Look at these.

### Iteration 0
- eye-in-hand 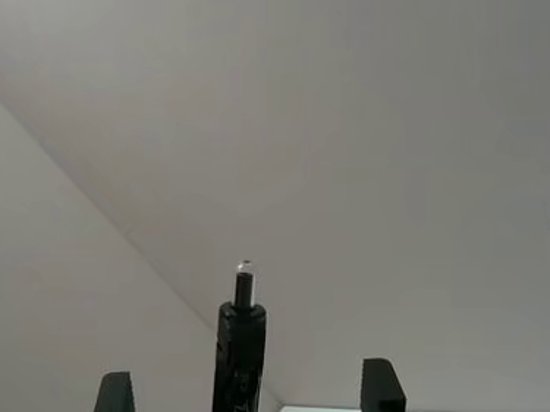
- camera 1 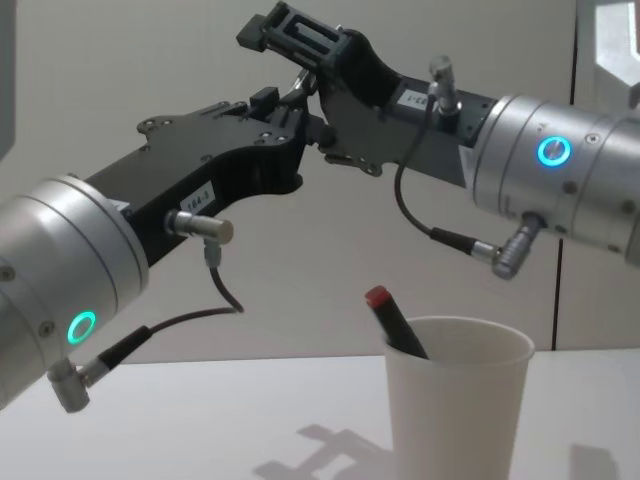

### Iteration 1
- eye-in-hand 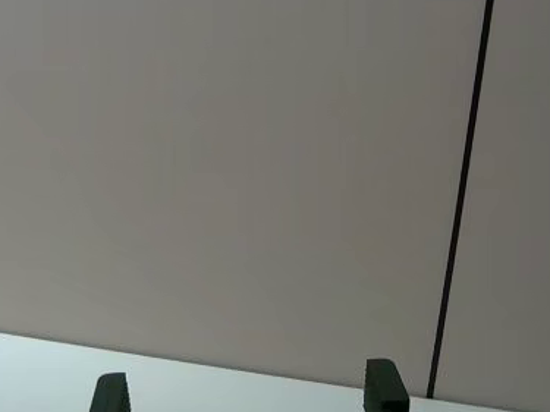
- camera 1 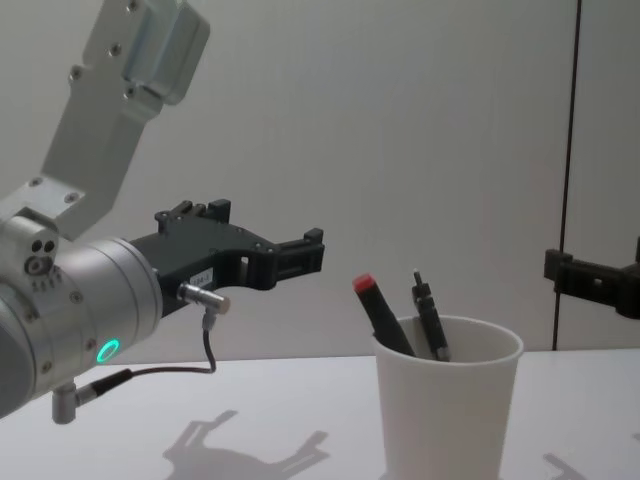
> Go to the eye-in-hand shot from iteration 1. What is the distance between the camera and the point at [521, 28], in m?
0.335m
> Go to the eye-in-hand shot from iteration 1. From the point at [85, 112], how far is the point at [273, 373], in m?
0.242m
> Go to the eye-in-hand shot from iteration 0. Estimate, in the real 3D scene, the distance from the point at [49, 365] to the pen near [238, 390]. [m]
0.691m
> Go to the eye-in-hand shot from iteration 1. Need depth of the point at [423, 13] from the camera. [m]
0.342m
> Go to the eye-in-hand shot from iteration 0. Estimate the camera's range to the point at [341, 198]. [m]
0.488m
